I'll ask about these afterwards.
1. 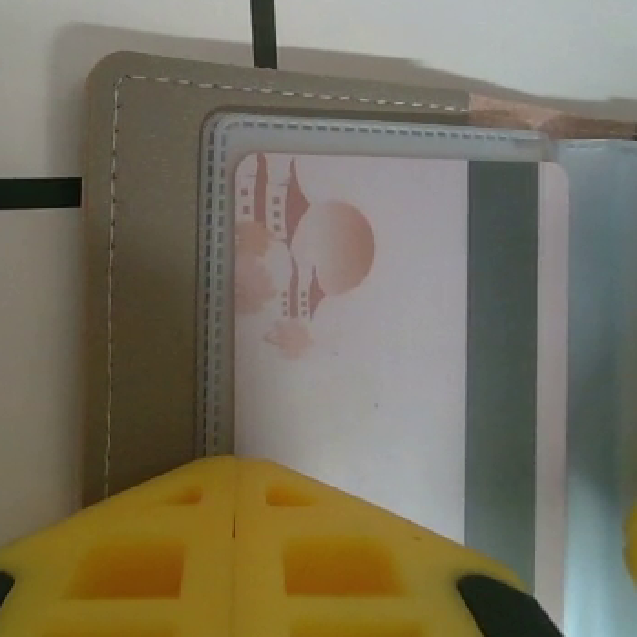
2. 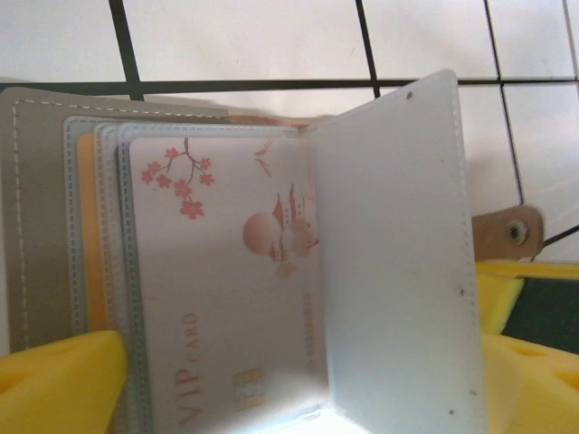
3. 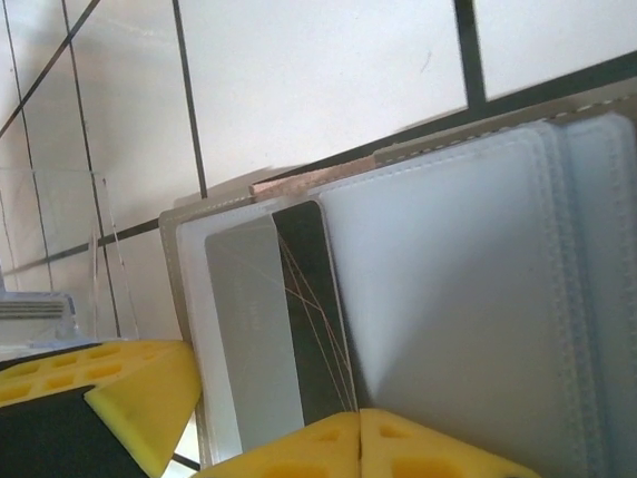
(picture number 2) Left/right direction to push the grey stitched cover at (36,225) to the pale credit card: right.
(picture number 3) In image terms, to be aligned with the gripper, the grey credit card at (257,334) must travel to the right.
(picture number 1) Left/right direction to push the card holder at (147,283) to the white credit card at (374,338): right.
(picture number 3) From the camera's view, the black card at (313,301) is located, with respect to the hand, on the left.
